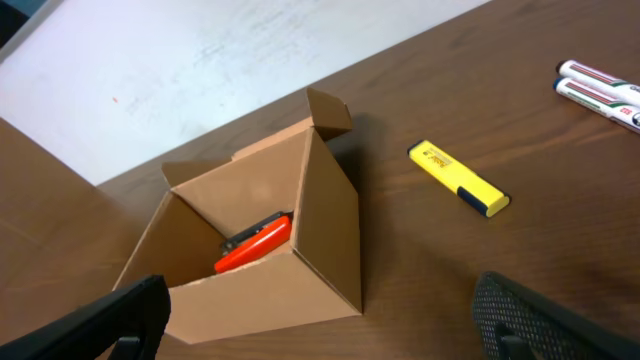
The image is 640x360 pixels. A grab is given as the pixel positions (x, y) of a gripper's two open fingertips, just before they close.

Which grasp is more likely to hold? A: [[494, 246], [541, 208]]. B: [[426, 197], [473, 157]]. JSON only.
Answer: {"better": "B", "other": "misses"}

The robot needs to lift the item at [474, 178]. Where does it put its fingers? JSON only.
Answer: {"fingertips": [[430, 191], [470, 163]]}

